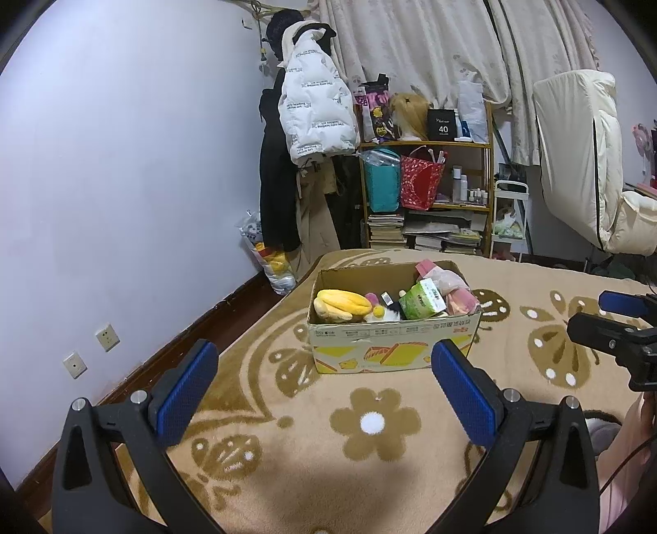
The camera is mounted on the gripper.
(1) From the camera, how far is the blanket at (370, 464)? Answer in a sentence.
Solution: The range from the camera to the blanket at (370, 464) is 0.231 metres.
(2) does the green tissue pack at (423, 304) exceed 0.2 metres in distance from the camera
Solution: yes
(3) Distance from camera: which is greater, the spot at (160, 135) or the yellow plush toy at (339, 305)? Answer in a sentence.
Solution: Ranking the spot at (160, 135) and the yellow plush toy at (339, 305) by depth, the farther comes out as the spot at (160, 135).
(4) Please estimate how far the green tissue pack at (423, 304) lies from the spot at (178, 424). Answer in a sentence.
Solution: The Euclidean distance from the green tissue pack at (423, 304) to the spot at (178, 424) measures 0.339 metres.
(5) How far into the scene is the spot at (441, 336), counting from the camera? Tell me briefly.
Solution: The depth at the spot at (441, 336) is 0.316 metres.
(6) what is distance of the spot at (293, 302) to the camera
Answer in a sentence.
Solution: Along the camera's viewing axis, the spot at (293, 302) is 0.589 metres out.
